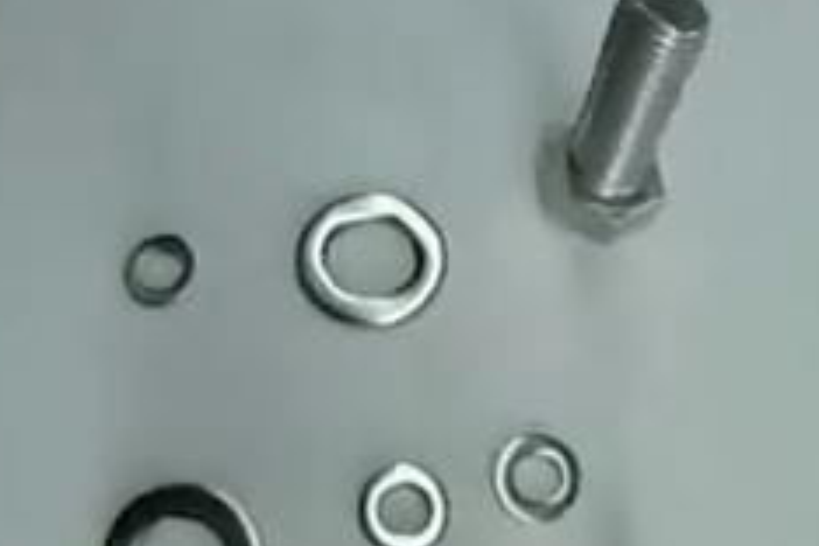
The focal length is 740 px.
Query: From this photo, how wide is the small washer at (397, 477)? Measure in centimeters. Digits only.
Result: 1.8
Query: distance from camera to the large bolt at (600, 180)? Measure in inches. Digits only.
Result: 6.4
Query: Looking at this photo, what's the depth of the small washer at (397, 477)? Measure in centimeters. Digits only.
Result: 15.7
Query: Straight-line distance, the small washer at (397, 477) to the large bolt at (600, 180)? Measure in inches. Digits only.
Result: 3.3
